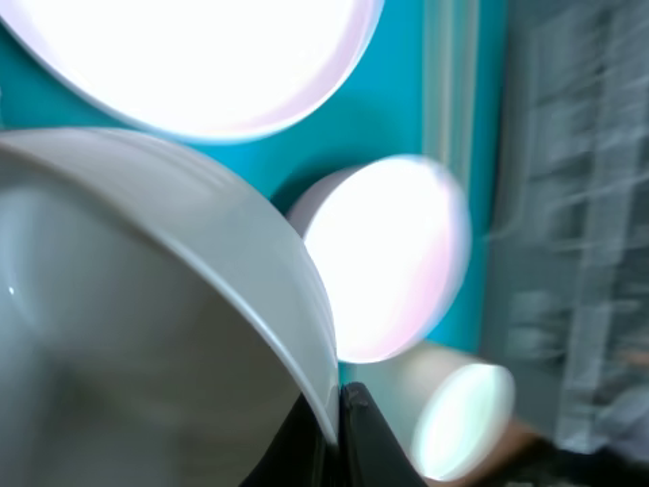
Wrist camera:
Question: I'm checking: the spot at pixel (77, 269) further than 200mm from the camera? Reply YES or NO.
Answer: NO

Question: Which is nearer to the camera, would you say: the spot at pixel (62, 292) or the spot at pixel (628, 399)?
Answer: The spot at pixel (62, 292)

Question: distance camera the spot at pixel (601, 225)
In mm, please.
Answer: 279mm

Question: Estimate how far from the lens the spot at pixel (437, 395) is. In mm, please.
Answer: 255mm

Question: What distance separates the spot at pixel (62, 292) from the spot at pixel (511, 39) in mm?
Answer: 308mm

